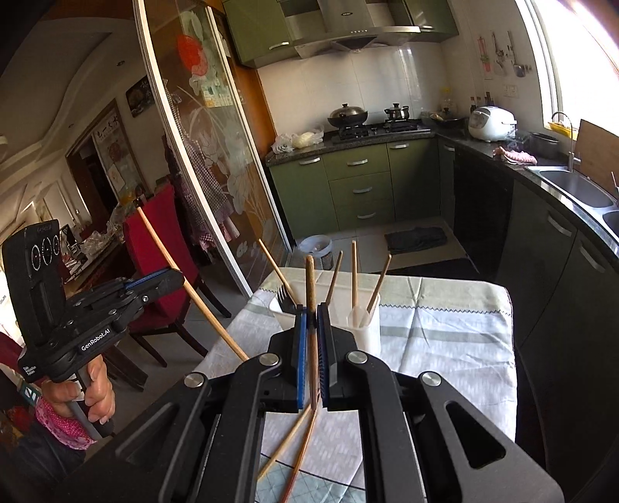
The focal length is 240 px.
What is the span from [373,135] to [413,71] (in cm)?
89.1

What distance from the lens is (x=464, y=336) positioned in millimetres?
340

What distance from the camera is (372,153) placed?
1.51 meters

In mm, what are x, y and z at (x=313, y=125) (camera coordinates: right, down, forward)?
(50, -1155, 1907)

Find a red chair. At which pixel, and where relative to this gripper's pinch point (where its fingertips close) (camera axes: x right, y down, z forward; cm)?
(175, 227), offset (-70.0, -18.6, 99.6)

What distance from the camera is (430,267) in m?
1.44

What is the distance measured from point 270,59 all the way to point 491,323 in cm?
211.1

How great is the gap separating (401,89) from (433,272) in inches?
62.28

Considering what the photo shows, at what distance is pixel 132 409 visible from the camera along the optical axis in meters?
1.05

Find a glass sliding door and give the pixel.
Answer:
[201,162]

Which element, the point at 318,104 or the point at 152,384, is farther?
the point at 318,104

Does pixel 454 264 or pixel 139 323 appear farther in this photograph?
pixel 454 264

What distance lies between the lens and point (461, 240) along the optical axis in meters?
1.40

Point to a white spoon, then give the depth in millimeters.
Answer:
[357,313], 275 millimeters

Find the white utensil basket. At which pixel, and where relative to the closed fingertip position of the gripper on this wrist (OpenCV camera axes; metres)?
[365, 332], offset (0.065, 0.051, 0.127)

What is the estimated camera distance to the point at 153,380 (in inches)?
48.73

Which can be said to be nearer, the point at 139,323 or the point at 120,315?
the point at 120,315

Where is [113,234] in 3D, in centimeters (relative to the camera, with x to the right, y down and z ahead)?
(-149.9, -16.4, 138.3)

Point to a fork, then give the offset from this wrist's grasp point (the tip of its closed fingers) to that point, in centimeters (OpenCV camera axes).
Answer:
[284, 300], offset (-3.4, 2.8, 21.5)

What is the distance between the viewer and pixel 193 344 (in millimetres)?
1146

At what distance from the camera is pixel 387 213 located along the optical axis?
1.79 metres

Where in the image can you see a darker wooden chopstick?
[311, 278]

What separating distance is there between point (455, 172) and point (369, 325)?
1433 millimetres
